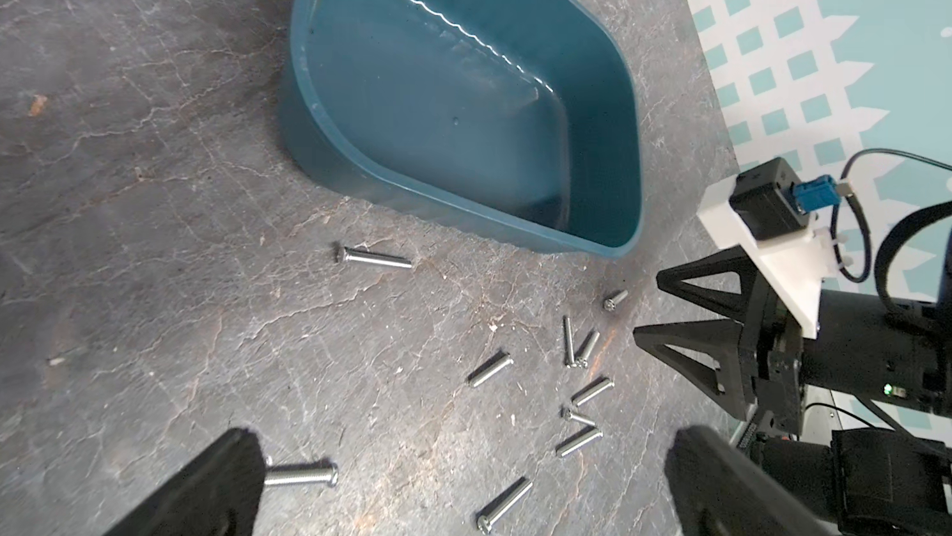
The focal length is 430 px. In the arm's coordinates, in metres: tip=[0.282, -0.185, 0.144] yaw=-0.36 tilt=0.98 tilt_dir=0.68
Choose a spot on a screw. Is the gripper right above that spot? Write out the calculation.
Screw: pixel (490, 515)
Going straight down, the gripper lands at: (286, 411)
Error right in the image ~ 0.117 m
Error up in the image ~ -0.055 m
Image right, in the arm's axes = (cos(yaw), sin(yaw)) = (cos(-0.36), sin(-0.36)) = (0.936, -0.352)
Image up, in the arm's axes = (-sin(yaw), cos(yaw)) = (0.352, 0.936)
Move = error right * image right + error up * image up = 0.117 * (0.936, -0.352) + (-0.055) * (0.352, 0.936) = (0.090, -0.093) m
New position = tip + move = (0.282, -0.185) + (0.090, -0.093) = (0.372, -0.278) m
Length of the move = sqrt(0.090**2 + (-0.093)**2) = 0.129 m
Lined up (within 0.02 m)? 0.129 >= 0.02, so no
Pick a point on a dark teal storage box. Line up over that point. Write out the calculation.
Dark teal storage box: pixel (456, 89)
Going straight down, the gripper lands at: (286, 411)
Error right in the image ~ 0.087 m
Error up in the image ~ 0.186 m
Image right, in the arm's axes = (cos(yaw), sin(yaw)) = (cos(-0.36), sin(-0.36)) = (0.936, -0.352)
Image up, in the arm's axes = (-sin(yaw), cos(yaw)) = (0.352, 0.936)
Move = error right * image right + error up * image up = 0.087 * (0.936, -0.352) + 0.186 * (0.352, 0.936) = (0.147, 0.143) m
New position = tip + move = (0.282, -0.185) + (0.147, 0.143) = (0.429, -0.042) m
Length of the move = sqrt(0.147**2 + 0.143**2) = 0.205 m
Already lined up (within 0.02 m)? 0.205 >= 0.02, so no
